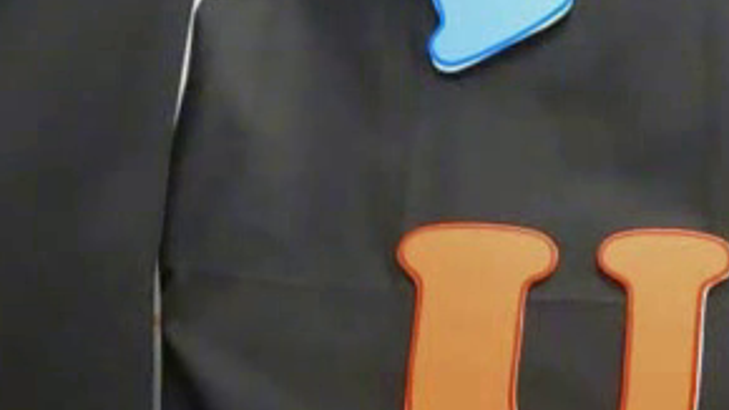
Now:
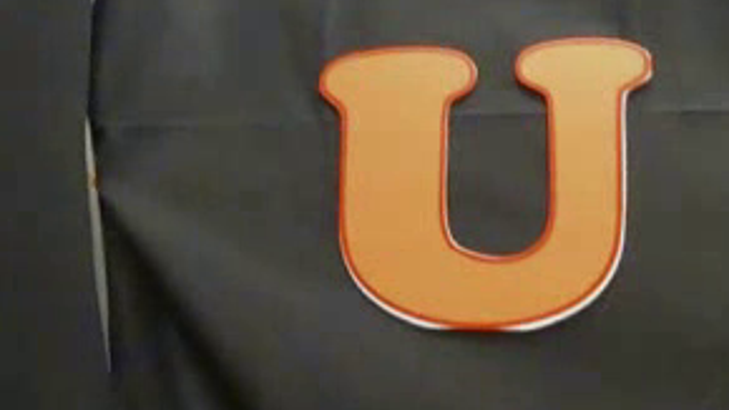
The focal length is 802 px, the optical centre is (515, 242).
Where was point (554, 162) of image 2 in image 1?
[629, 353]
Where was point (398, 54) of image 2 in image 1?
[479, 230]
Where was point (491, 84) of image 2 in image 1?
[571, 270]
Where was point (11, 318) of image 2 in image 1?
out of view
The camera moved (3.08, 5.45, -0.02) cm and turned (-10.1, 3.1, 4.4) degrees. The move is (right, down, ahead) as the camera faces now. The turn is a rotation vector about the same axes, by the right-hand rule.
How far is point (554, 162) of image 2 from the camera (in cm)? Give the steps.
Same point in image 1: (629, 353)
Lens distortion: too large to triangulate
Depth by eye ≈ 67.2 cm
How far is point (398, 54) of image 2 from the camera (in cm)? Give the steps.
Same point in image 1: (479, 230)
Lens distortion: too large to triangulate
Depth by eye ≈ 70.7 cm
